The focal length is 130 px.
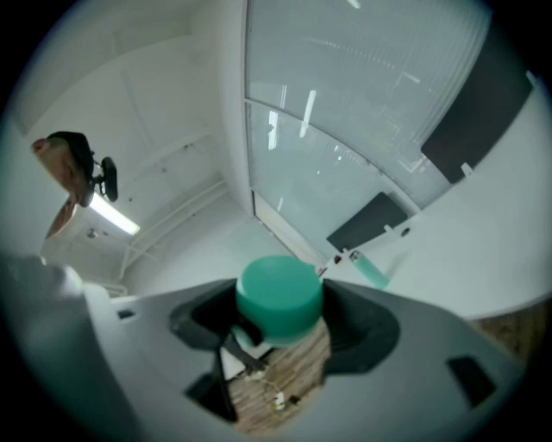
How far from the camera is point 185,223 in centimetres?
290.2

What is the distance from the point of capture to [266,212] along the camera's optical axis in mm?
2478

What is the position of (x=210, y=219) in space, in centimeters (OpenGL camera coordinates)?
(-166.0, -4.6, -296.4)

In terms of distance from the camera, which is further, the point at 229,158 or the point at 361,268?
the point at 229,158

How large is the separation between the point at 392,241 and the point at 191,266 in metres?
3.276

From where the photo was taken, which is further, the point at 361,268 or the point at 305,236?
the point at 305,236

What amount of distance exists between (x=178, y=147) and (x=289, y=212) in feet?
7.341

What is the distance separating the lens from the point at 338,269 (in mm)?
1057

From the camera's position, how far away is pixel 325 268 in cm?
142.8

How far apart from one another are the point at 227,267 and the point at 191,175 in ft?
6.862

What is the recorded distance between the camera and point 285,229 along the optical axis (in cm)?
243.2

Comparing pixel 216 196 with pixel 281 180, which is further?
pixel 216 196

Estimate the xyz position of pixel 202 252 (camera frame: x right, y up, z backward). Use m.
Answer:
(-1.678, -0.772, -2.594)

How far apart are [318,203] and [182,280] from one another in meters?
3.077

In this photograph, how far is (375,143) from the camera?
540mm

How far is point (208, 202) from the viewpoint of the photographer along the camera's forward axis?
3054 millimetres

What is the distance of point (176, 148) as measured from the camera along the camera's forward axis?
177.9 centimetres
